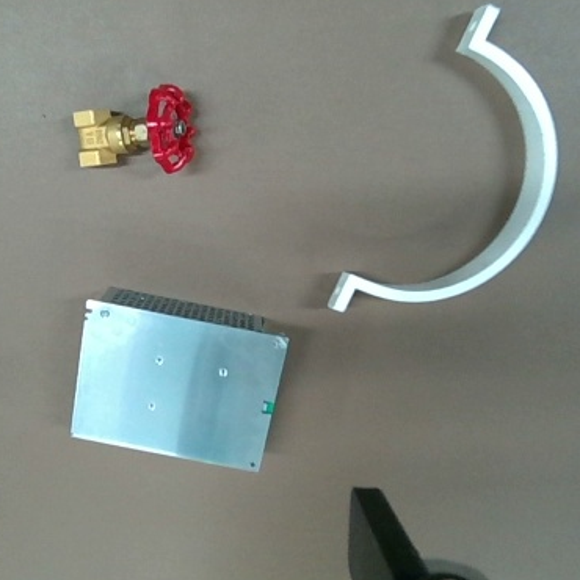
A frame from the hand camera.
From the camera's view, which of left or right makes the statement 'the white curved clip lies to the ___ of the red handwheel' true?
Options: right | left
right
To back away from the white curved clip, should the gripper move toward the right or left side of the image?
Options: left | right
left
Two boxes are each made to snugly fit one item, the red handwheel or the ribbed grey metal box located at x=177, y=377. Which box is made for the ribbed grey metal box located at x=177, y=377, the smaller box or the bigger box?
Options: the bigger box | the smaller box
the bigger box
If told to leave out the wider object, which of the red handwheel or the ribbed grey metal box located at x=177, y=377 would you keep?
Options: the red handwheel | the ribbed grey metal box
the red handwheel
